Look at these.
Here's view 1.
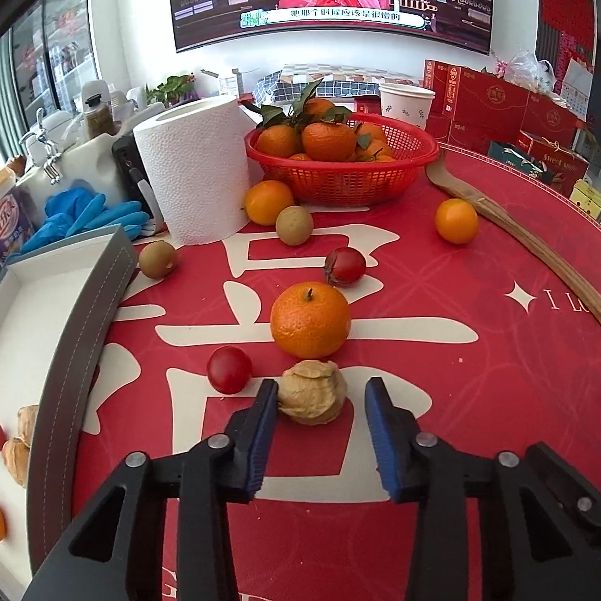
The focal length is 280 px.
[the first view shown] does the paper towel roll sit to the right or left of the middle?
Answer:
left
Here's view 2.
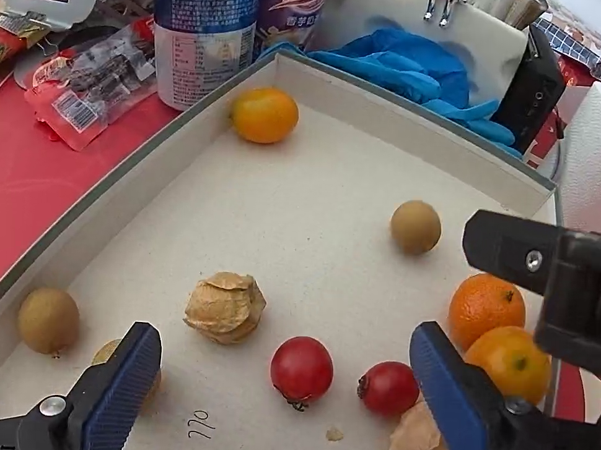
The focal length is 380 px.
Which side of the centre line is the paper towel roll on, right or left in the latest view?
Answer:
right
